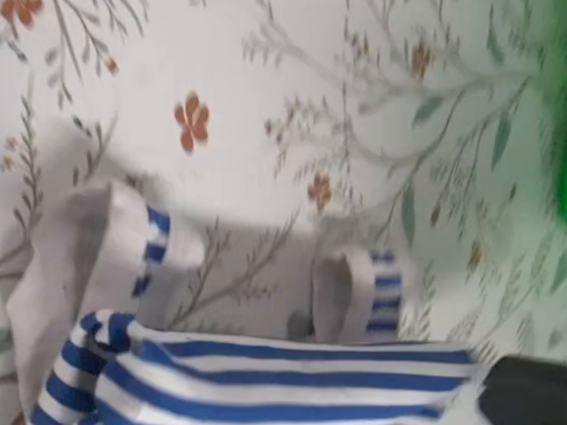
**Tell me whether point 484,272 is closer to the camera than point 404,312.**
No

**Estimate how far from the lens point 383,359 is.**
Estimated at 8.2 inches.

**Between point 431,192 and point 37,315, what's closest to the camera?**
Point 37,315, by the look of it.

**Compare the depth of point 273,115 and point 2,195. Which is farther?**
Point 273,115 is more distant.

